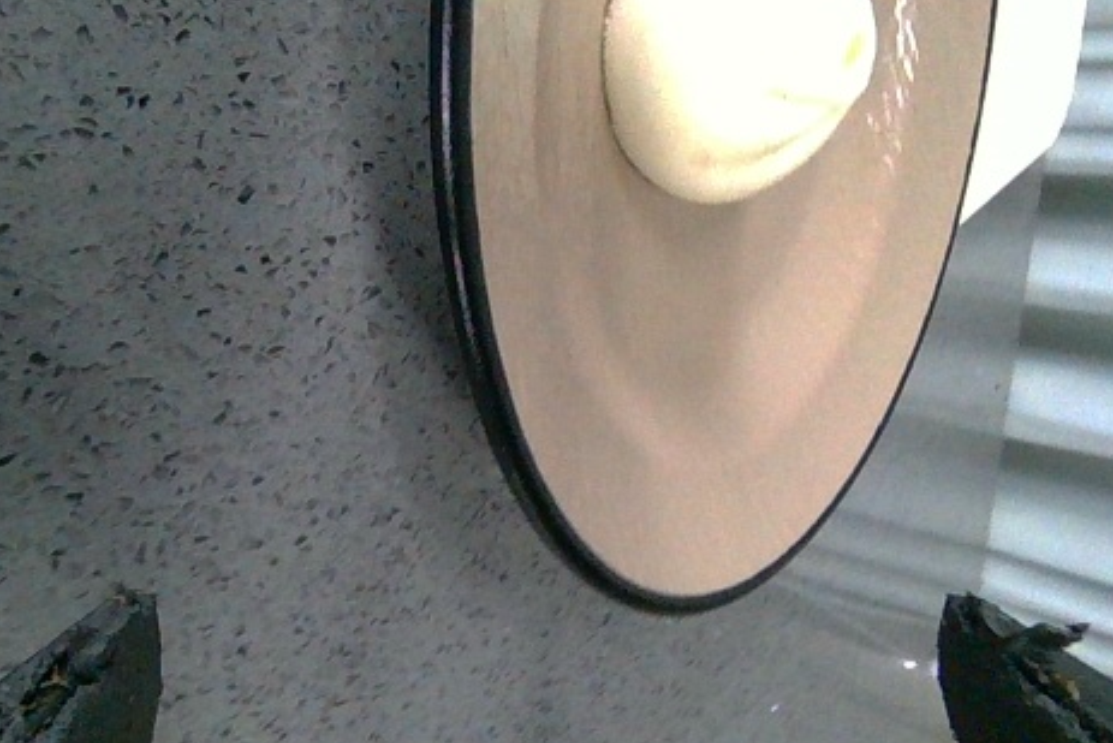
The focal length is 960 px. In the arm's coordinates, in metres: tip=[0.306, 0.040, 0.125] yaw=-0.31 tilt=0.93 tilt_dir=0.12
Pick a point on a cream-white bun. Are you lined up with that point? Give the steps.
Cream-white bun: at (741, 34)
Where the gripper would land, going straight down: (114, 489)
Error right in the image: about 0.082 m
Error up in the image: about 0.075 m
Image right, in the arm's axes = (cos(yaw), sin(yaw)) = (cos(-0.31), sin(-0.31)) = (0.952, -0.305)
Image up, in the arm's axes = (-sin(yaw), cos(yaw)) = (0.305, 0.952)
Move = error right * image right + error up * image up = 0.082 * (0.952, -0.305) + 0.075 * (0.305, 0.952) = (0.101, 0.046) m
New position = tip + move = (0.306, 0.040) + (0.101, 0.046) = (0.407, 0.086) m
Distance to move = sqrt(0.101^2 + 0.046^2) = 0.111 m
Lined up (within 0.02 m)? 0.111 >= 0.02, so no
